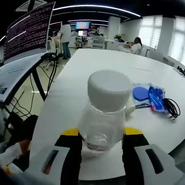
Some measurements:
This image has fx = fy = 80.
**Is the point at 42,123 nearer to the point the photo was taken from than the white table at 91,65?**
Yep

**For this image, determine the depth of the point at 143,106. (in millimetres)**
258

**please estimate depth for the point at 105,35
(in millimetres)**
5096

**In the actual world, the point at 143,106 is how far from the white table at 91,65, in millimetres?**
401

